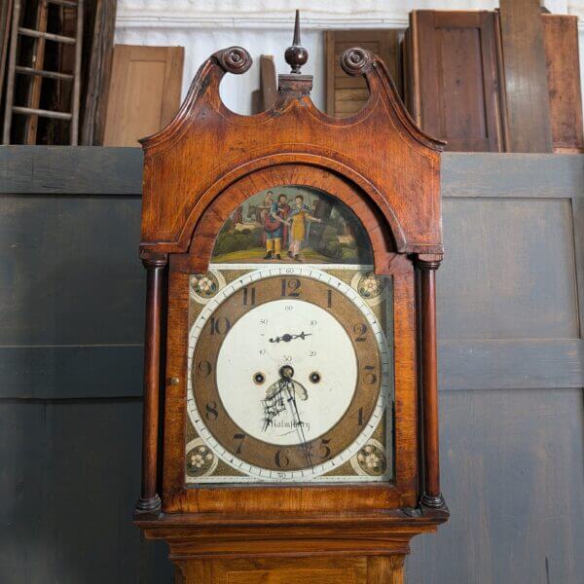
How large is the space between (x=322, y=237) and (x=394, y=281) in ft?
0.57

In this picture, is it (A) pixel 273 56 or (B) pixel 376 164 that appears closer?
(B) pixel 376 164

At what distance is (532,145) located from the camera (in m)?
1.64

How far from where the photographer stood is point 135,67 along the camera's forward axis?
1.81m

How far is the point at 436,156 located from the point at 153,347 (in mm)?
697

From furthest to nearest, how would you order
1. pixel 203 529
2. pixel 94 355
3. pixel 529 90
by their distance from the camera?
pixel 529 90, pixel 94 355, pixel 203 529

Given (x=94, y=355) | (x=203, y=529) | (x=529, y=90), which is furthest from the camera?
(x=529, y=90)

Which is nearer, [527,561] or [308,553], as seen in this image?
[308,553]

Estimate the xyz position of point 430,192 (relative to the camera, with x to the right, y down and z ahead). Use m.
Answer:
(0.29, -0.21, 0.98)

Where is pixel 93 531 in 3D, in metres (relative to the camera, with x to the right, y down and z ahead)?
(-0.58, 0.70, 1.39)

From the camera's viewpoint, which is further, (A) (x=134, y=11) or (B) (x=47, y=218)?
(A) (x=134, y=11)

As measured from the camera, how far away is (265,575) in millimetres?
966

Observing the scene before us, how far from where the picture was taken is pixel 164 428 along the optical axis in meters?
0.93

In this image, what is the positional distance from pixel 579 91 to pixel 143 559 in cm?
219

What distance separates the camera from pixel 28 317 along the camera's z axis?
1420 mm

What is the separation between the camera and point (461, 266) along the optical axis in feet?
4.97

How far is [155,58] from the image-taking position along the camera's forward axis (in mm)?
1822

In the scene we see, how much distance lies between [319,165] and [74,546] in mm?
1279

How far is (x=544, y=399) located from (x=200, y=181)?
4.06 ft

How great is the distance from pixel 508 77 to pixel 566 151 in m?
0.35

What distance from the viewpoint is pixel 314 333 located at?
977 millimetres

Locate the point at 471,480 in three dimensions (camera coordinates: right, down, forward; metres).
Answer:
(0.55, 0.58, 1.45)

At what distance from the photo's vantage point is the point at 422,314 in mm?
965
